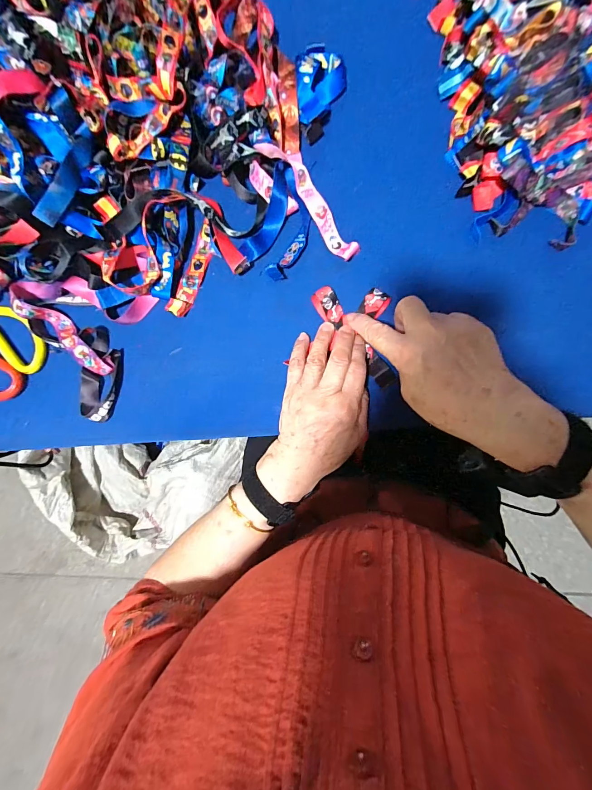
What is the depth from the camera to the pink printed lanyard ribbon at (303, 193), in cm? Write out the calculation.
Edges: (268, 142), (353, 256)
Real span parallel to the image plane ≈ 15.4 cm
Apparent span = √((353 - 268)² + (256 - 142)²) = 142 px
Focal length ≈ 340 px
Distance = focal length · real span / apparent span = 340 · 15.4 / 142 = 36.9 cm
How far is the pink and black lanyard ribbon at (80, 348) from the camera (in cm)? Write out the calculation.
Edges: (14, 288), (103, 422)
Real span parallel to the image plane ≈ 18.4 cm
Apparent span = √((103 - 14)² + (422 - 288)²) = 161 px
Distance = focal length · real span / apparent span = 340 · 18.4 / 161 = 38.9 cm
